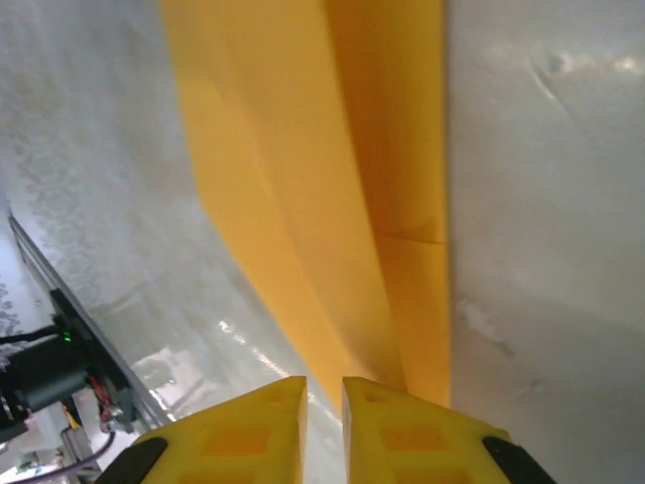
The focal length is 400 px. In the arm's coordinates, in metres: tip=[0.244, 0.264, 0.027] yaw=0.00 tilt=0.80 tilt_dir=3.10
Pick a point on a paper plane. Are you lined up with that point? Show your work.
Paper plane: pixel (323, 171)
Spot straight below the gripper: (364, 367)
Offset right in the picture ≈ -0.014 m
Offset up in the picture ≈ 0.048 m
Picture right, in the arm's axes = (cos(yaw), sin(yaw)) = (cos(0.00), sin(0.00)) = (1.000, 0.000)
Picture up, in the arm's axes = (-sin(yaw), cos(yaw)) = (0.000, 1.000)
Move = offset right · picture right + offset up · picture up = -0.014 · (1.000, 0.000) + 0.048 · (0.000, 1.000) = (-0.014, 0.048) m
Target = tip + move = (0.244, 0.264) + (-0.014, 0.048) = (0.230, 0.312) m
Length of the move = √((-0.014)² + 0.048²) = 0.050 m
Lined up (within 0.02 m)? 0.050 ≥ 0.02, so no
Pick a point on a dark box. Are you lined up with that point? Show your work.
Dark box: pixel (40, 373)
Spot straight below the gripper: (364, 367)
Offset right in the picture ≈ -0.339 m
Offset up in the picture ≈ -0.188 m
Picture right, in the arm's axes = (cos(yaw), sin(yaw)) = (cos(0.00), sin(0.00)) = (1.000, 0.000)
Picture up, in the arm's axes = (-sin(yaw), cos(yaw)) = (0.000, 1.000)
Move = offset right · picture right + offset up · picture up = -0.339 · (1.000, 0.000) + (-0.188) · (0.000, 1.000) = (-0.339, -0.188) m
Target = tip + move = (0.244, 0.264) + (-0.339, -0.188) = (-0.095, 0.076) m
Length of the move = √((-0.339)² + (-0.188)²) = 0.388 m
Lined up (within 0.02 m)? 0.388 ≥ 0.02, so no
